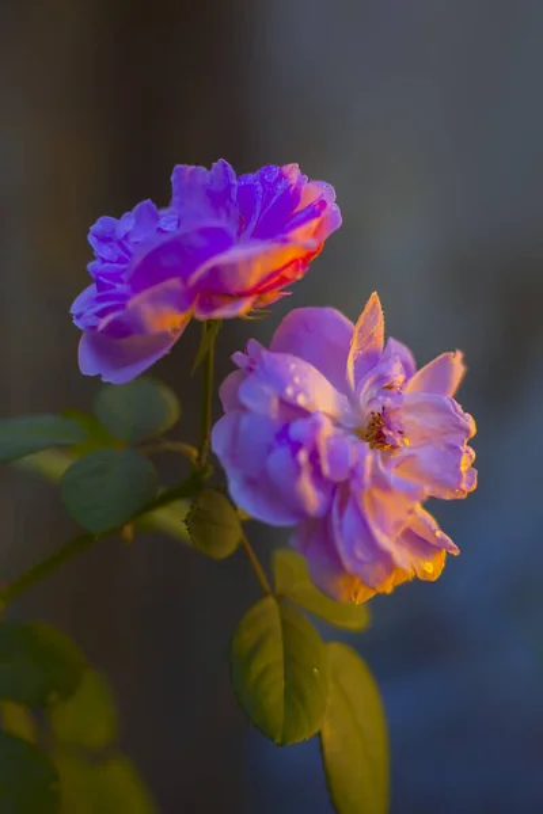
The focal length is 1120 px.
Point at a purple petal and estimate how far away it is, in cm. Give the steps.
Position in the image: (253, 266)
Edge pixels: (190, 282), (314, 250)
Size in the image = sqrt((314 - 190)**2 + (282 - 250)**2) = 128 px
Actual size ~ 2.6 cm
Depth = focal length * actual size / size in the image = 1120 * 2.6 / 128 = 22.8 cm
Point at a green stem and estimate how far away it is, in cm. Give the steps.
Position in the image: (207, 399)
Edge pixels: (202, 466), (211, 326)
Size in the image = sqrt((211 - 202)**2 + (466 - 326)**2) = 140 px
Actual size ~ 3.4 cm
Depth = focal length * actual size / size in the image = 1120 * 3.4 / 140 = 27.2 cm
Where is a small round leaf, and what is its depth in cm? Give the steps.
Position in the image: (280, 672)
Edge pixels: (265, 597), (295, 742)
Size in the image = sqrt((295 - 265)**2 + (742 - 597)**2) = 148 px
Actual size ~ 3.5 cm
Depth = focal length * actual size / size in the image = 1120 * 3.5 / 148 = 26.5 cm
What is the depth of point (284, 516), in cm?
23.0
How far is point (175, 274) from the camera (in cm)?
23.3
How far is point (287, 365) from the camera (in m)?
0.240
